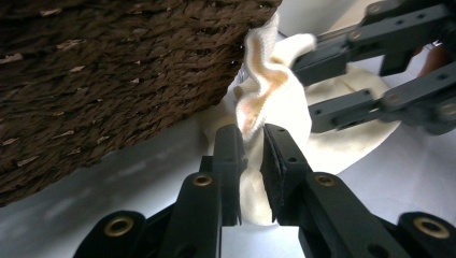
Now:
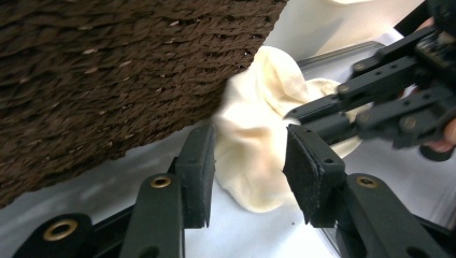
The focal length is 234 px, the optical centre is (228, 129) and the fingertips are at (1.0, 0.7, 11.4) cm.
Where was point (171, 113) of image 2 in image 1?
[156, 108]
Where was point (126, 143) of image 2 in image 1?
[99, 148]
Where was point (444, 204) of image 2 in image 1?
out of view
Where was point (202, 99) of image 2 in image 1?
[196, 89]
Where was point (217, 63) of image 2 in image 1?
[213, 44]
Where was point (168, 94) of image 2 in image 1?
[148, 85]
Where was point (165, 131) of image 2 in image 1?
[150, 130]
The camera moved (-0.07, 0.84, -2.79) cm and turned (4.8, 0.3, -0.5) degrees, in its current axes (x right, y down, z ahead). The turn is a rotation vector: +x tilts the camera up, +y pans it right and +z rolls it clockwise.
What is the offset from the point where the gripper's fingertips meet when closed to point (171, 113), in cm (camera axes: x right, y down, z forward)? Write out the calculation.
Same point in image 1: (156, 108)
Lens distortion: small
With the camera's turn undone = (156, 108) rotated by (-4.8, -0.3, 0.5) degrees = (155, 127)
Disparity in x = 155 - 171 = -16 px
Pixels from centre = 155 - 228 = -73 px
Depth = (focal length * move right - pixels from centre * move ahead) / disparity = (234 * (-0.07) - (-73) * (-2.79)) / (-16) = (-16.38 - 203.67) / (-16) = -220.05 / (-16) = 13.8 cm
Right of the camera = (x - centre x) * depth / focal length = (171 - 228) * 13.8 / 234 = -3.4 cm
Down from the camera = (y - centre y) * depth / focal length = (113 - 129) * 13.8 / 234 = -0.9 cm
Offset = (right, down, depth) - fingertips = (-3.4, -0.9, 13.8) - (1.0, 0.7, 11.4) = (-4.4, -1.6, 2.4) cm
Between the fingers? no
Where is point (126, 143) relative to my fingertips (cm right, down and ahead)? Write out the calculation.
Same point in image 1: (99, 148)
Lens distortion: small
With the camera's turn undone = (99, 148) rotated by (-4.8, -0.3, 0.5) degrees = (96, 167)
Disparity in x = 96 - 126 = -30 px
Pixels from centre = 96 - 228 = -132 px
Depth = (focal length * move right - pixels from centre * move ahead) / disparity = (234 * (-0.07) - (-132) * (-2.79)) / (-30) = (-16.38 - 368.28) / (-30) = -384.66 / (-30) = 12.8 cm
Right of the camera = (x - centre x) * depth / focal length = (126 - 228) * 12.8 / 234 = -5.6 cm
Down from the camera = (y - centre y) * depth / focal length = (143 - 129) * 12.8 / 234 = 0.8 cm
Offset = (right, down, depth) - fingertips = (-5.6, 0.8, 12.8) - (1.0, 0.7, 11.4) = (-6.6, 0.1, 1.4) cm
Between the fingers? no
